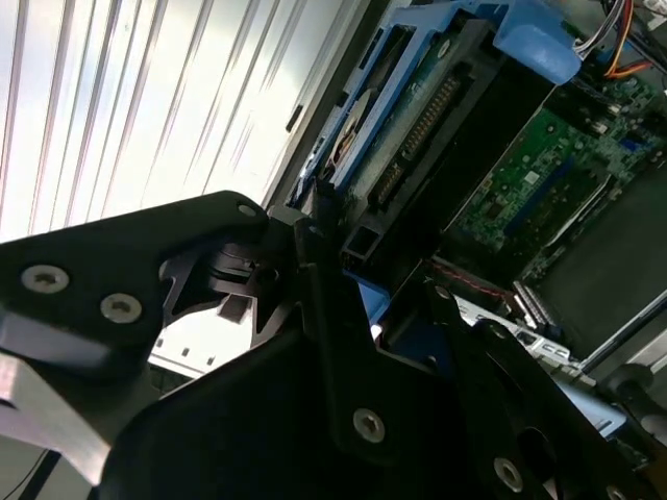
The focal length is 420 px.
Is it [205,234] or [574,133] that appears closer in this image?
[205,234]

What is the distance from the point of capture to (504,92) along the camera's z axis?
10.4cm

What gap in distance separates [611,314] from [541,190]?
0.148m

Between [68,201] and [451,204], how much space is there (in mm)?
529

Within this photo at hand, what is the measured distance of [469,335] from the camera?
0.101 metres

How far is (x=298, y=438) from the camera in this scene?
6.4 centimetres

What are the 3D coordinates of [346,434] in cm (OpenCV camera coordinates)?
(0.2, 2.8, 6.1)

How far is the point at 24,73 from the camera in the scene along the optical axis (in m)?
0.431

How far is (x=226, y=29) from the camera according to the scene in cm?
40.8

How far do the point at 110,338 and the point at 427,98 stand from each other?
94 millimetres

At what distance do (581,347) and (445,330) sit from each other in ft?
1.279

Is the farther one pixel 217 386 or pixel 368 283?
pixel 368 283

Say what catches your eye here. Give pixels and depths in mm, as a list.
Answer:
- motherboard (541,188): 462 mm

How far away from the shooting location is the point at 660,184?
423 mm

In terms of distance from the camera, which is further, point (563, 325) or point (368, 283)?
point (563, 325)

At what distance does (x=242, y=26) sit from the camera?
407 mm

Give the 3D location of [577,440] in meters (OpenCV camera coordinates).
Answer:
(0.053, 0.041, 0.088)

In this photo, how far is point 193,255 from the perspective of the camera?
92mm
